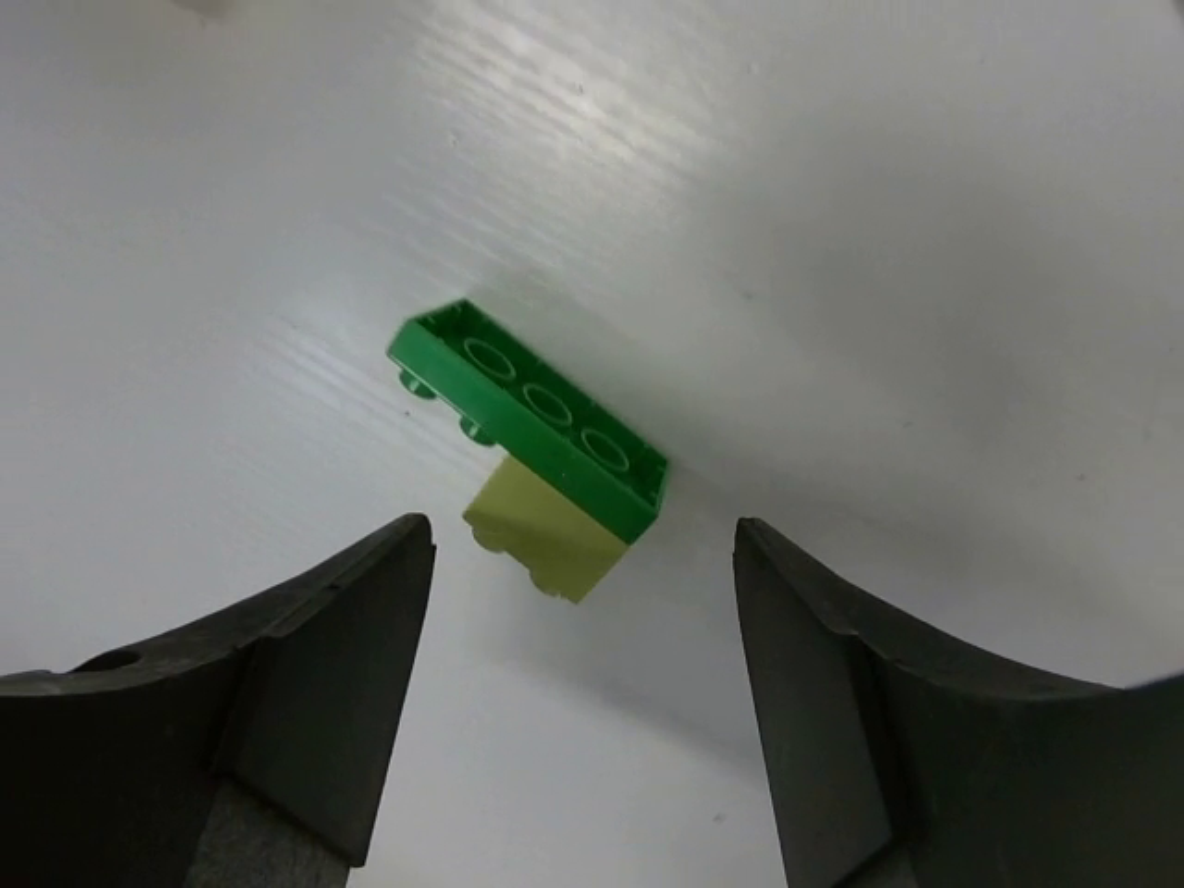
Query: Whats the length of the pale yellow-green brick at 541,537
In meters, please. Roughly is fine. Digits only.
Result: 0.03
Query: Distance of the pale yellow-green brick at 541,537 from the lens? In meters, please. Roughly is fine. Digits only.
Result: 0.16
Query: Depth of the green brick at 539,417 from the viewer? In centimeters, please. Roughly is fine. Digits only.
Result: 15
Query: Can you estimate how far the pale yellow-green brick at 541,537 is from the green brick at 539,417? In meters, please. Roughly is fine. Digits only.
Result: 0.03
